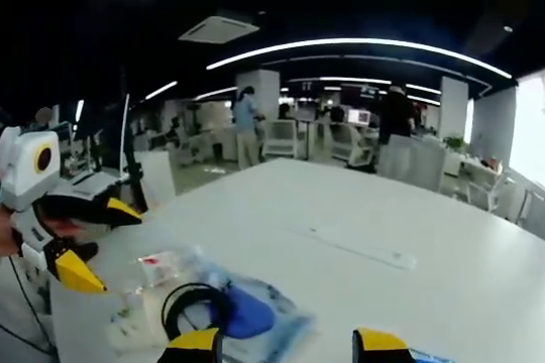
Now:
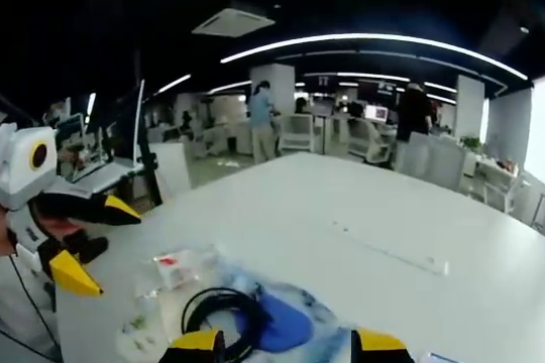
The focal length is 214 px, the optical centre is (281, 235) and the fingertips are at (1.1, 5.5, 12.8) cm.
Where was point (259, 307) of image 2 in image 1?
[227, 299]
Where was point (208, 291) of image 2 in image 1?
[185, 287]
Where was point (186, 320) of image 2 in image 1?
[165, 312]
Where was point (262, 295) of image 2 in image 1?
[231, 289]
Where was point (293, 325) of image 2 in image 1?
[257, 315]
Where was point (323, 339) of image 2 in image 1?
[283, 327]
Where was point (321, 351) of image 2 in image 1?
[281, 337]
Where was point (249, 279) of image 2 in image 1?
[221, 275]
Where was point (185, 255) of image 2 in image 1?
[166, 255]
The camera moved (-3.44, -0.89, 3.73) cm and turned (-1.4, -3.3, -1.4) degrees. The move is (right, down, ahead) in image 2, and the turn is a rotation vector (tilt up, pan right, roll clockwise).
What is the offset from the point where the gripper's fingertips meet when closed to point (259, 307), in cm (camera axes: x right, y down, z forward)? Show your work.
Same point in image 1: (227, 299)
Lens distortion: too large to triangulate
Estimated depth ≈ 26.3 cm
Right of the camera ≈ -2.9 cm
Down from the camera ≈ 9.1 cm
Offset = (right, down, depth) − fingertips = (-2.9, 9.1, 26.3) − (1.1, 5.5, 12.8) = (-4.0, 3.6, 13.5) cm
Between the fingers? no
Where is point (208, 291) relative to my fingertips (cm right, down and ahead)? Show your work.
Same point in image 1: (185, 287)
Lens distortion: too large to triangulate
Estimated depth ≈ 28.4 cm
Right of the camera ≈ -10.4 cm
Down from the camera ≈ 8.0 cm
Offset = (right, down, depth) − fingertips = (-10.4, 8.0, 28.4) − (1.1, 5.5, 12.8) = (-11.5, 2.5, 15.6) cm
Between the fingers? no
